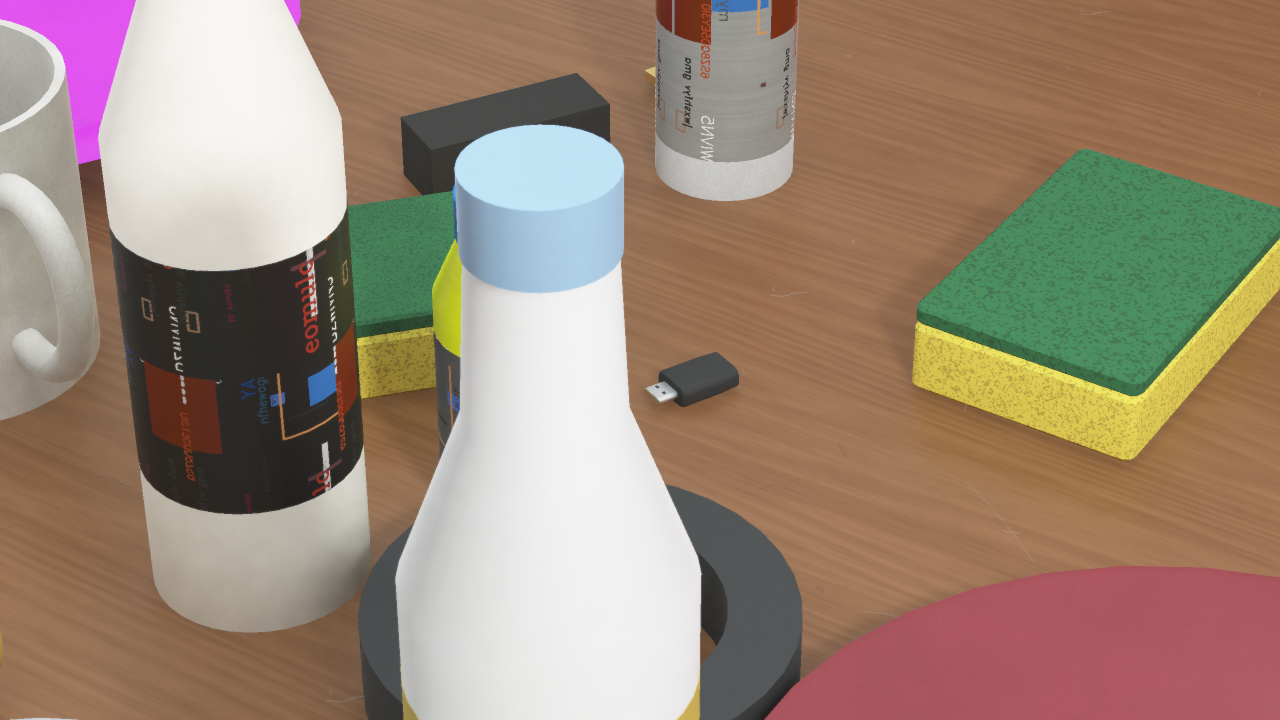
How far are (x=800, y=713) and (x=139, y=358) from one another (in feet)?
0.622

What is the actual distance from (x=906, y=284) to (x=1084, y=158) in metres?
0.071

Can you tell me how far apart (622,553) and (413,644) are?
1.85 inches

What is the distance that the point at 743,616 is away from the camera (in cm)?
71.3

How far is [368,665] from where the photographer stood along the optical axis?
0.699 metres

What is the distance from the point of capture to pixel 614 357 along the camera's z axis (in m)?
0.507

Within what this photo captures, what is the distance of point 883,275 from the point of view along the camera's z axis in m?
0.890

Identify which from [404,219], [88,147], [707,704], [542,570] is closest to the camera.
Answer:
[542,570]

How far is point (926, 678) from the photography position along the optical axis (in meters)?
0.703

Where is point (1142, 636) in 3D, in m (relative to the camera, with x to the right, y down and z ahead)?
(0.130, 0.071, 0.718)

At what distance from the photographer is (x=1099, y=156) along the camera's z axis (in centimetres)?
89.3

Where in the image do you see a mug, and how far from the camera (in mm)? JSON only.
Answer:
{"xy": [40, 230], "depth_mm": 769}

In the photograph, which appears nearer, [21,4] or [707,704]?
[707,704]

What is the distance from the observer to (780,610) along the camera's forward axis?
2.345 feet

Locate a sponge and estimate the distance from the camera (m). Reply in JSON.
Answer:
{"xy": [1099, 302], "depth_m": 0.823}

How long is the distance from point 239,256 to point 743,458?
19.1 centimetres

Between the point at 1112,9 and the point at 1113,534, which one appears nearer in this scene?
the point at 1113,534

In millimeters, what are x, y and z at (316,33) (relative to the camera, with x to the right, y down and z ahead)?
(-119, -120, 1025)

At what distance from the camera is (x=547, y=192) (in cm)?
48.6
